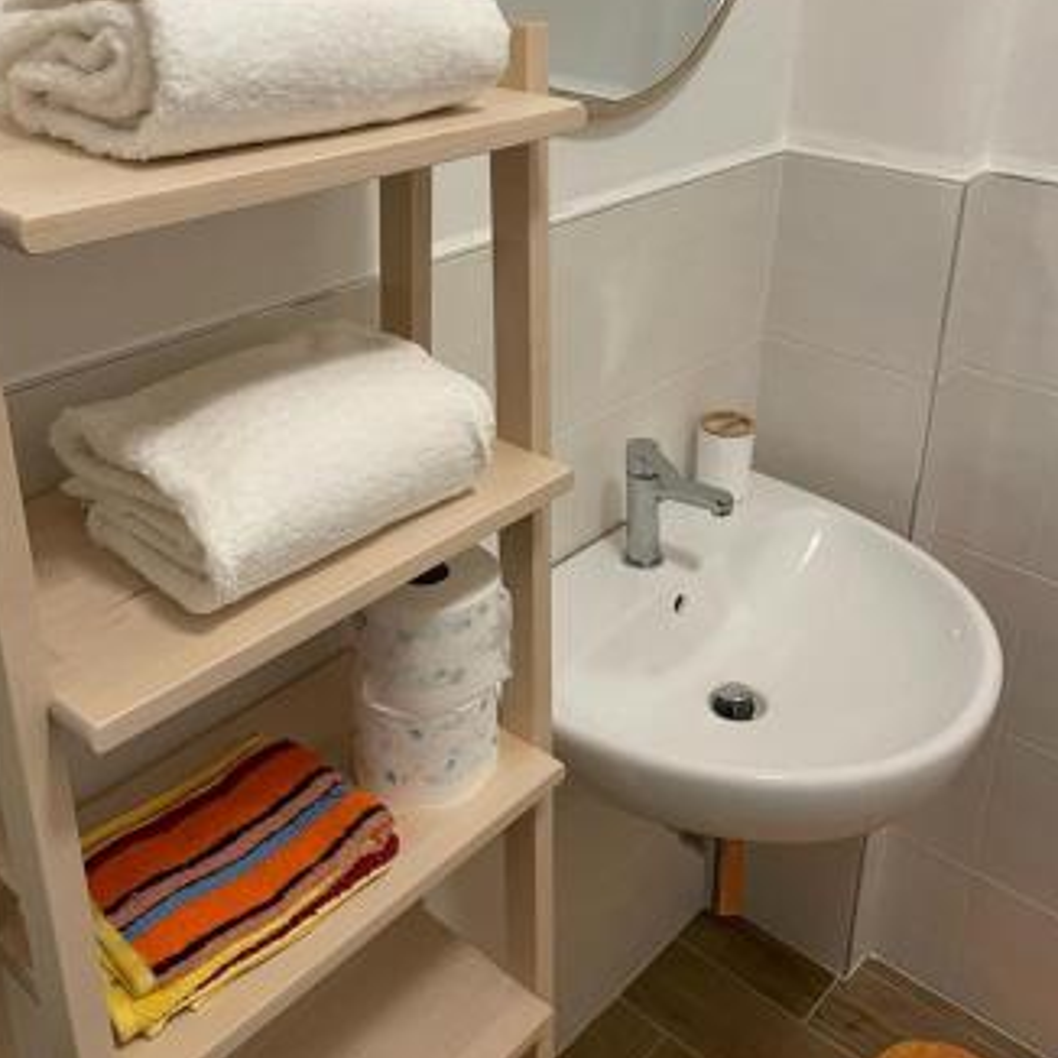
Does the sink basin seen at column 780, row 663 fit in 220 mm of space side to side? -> No
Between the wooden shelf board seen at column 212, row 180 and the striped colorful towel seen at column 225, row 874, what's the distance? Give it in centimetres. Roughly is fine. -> 54 cm
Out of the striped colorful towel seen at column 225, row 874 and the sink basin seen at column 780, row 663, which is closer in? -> The striped colorful towel
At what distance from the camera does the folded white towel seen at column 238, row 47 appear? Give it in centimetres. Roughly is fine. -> 98 cm
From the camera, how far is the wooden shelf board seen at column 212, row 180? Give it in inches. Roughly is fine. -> 38 in
